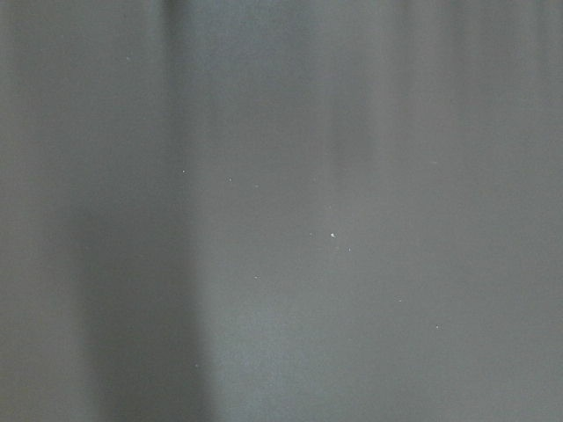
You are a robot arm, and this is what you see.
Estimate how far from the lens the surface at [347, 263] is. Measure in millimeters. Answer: 350
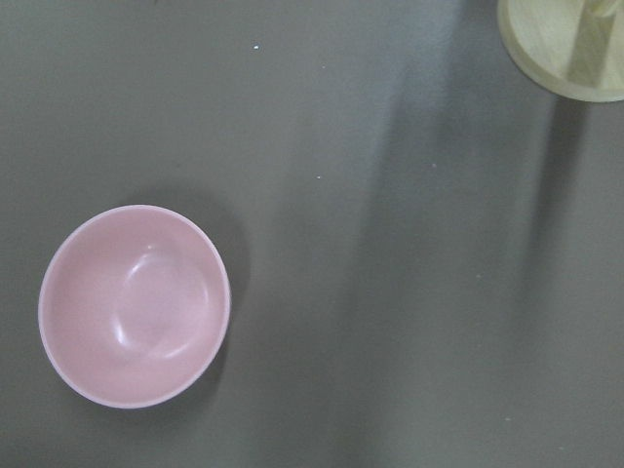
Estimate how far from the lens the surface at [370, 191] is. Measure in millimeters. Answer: 356
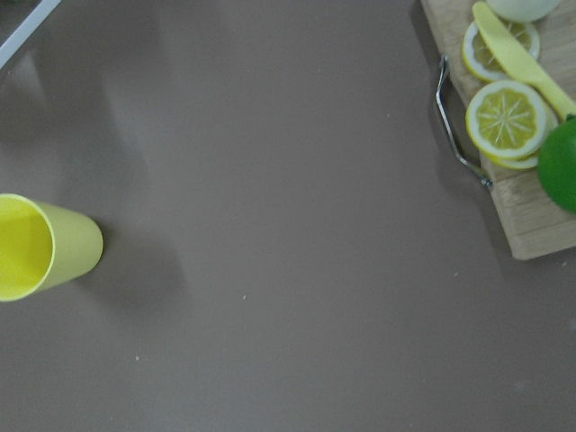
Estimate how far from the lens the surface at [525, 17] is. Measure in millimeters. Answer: 310
